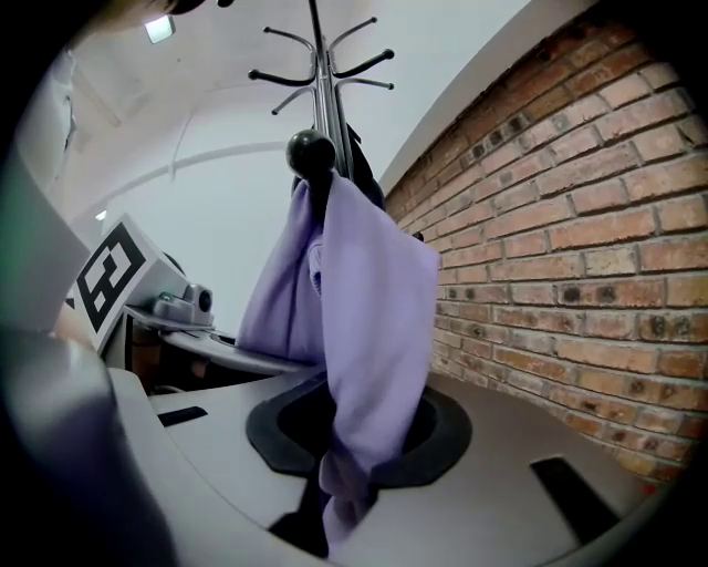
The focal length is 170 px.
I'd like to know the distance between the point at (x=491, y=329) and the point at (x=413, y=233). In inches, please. 20.0
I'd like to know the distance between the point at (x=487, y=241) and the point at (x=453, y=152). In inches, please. 12.5
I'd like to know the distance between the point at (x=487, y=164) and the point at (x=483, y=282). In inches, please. 13.1
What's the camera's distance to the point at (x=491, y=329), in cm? 39.6
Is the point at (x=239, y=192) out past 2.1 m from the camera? No.
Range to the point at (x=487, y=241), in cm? 39.0
